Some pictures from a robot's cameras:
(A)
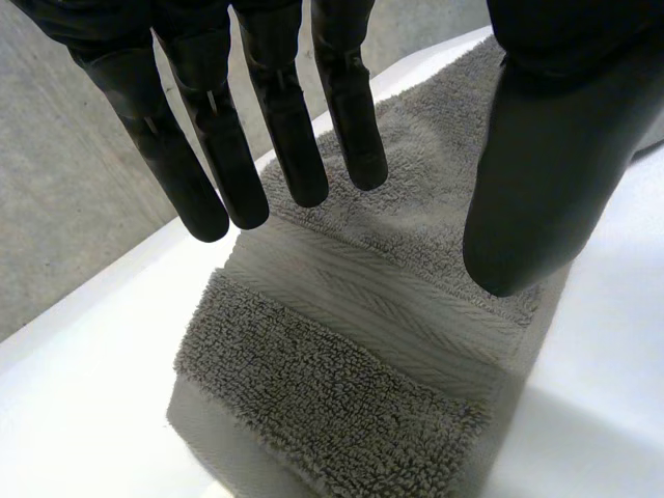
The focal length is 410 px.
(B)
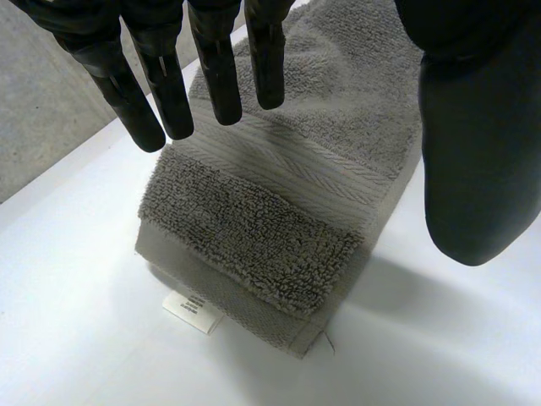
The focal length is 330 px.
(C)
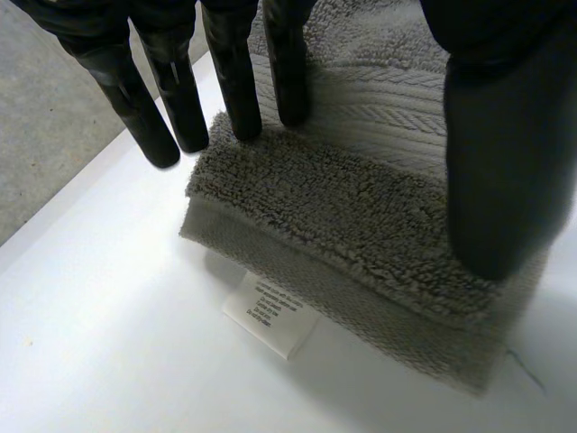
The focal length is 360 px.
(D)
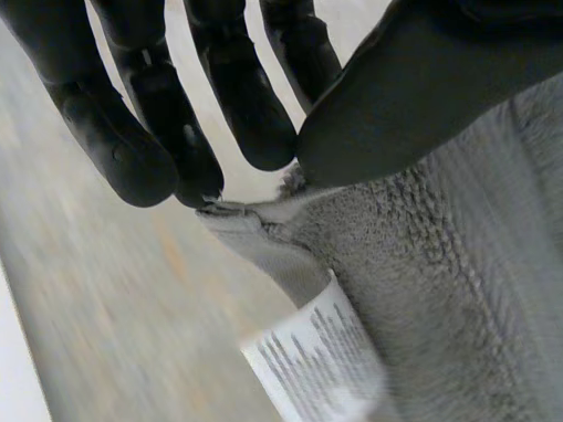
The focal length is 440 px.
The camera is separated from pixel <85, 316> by fifty-nine centimetres.
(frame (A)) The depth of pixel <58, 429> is twenty-seven centimetres.
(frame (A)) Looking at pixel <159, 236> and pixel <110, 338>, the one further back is pixel <159, 236>.
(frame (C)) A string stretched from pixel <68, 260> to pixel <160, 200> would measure eleven centimetres.
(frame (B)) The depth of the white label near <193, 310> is eighteen centimetres.
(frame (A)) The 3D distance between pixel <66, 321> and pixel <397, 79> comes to sixty-eight centimetres.
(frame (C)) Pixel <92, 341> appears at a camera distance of twenty centimetres.
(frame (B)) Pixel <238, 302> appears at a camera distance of seventeen centimetres.
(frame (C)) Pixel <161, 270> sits twenty-one centimetres from the camera.
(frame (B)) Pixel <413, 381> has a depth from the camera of thirteen centimetres.
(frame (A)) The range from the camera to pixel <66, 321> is forty-seven centimetres.
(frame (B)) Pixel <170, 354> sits seventeen centimetres from the camera.
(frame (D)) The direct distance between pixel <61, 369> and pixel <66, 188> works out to twenty-six centimetres.
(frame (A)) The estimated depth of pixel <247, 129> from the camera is seventy-two centimetres.
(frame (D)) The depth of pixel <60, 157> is sixty-seven centimetres.
